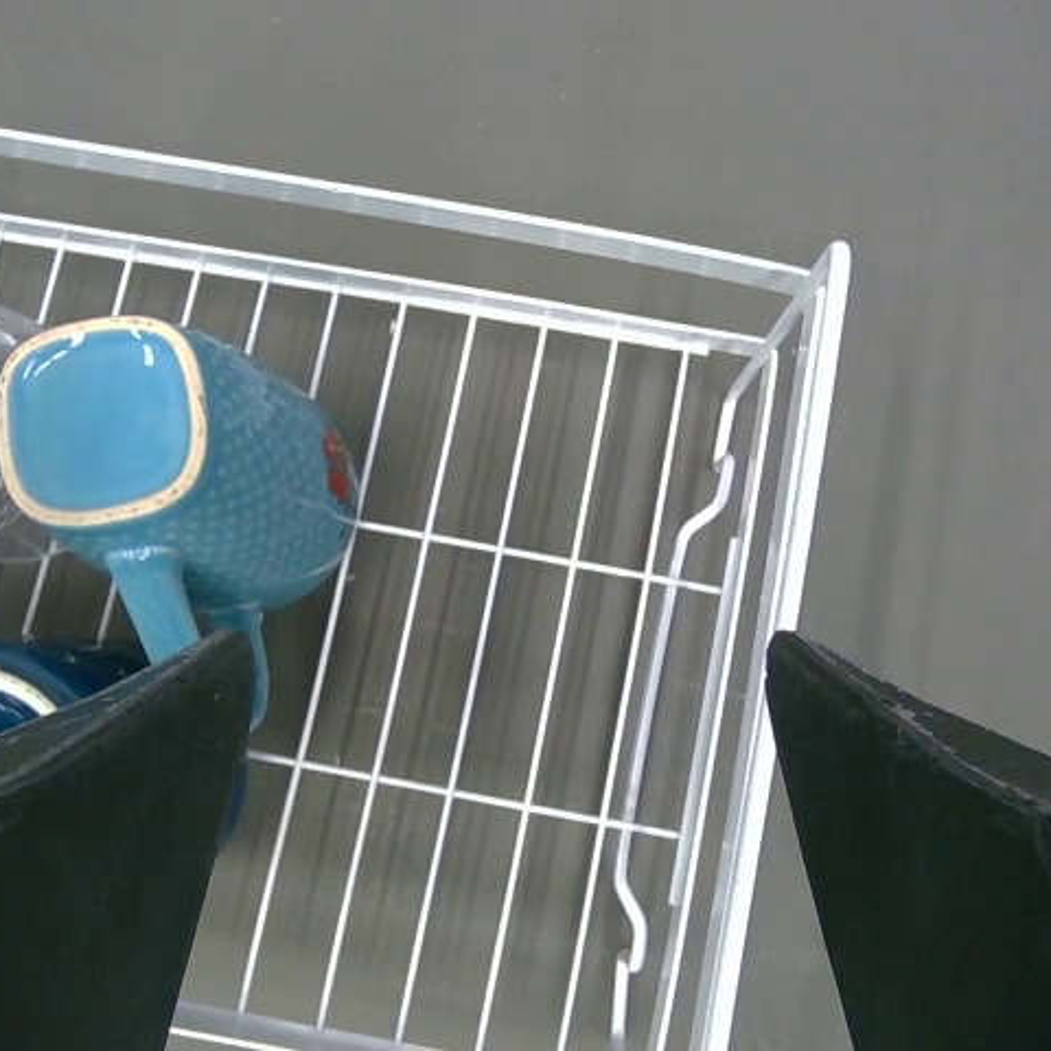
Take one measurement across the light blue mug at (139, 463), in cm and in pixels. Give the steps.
True span: about 11.1 cm
Opposite edges: (4, 364), (314, 590)
Span in the image = sqrt((314 - 4)^2 + (590 - 364)^2) = 384 px
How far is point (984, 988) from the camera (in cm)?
8.0
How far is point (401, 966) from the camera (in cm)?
32.0
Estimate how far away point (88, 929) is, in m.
0.092
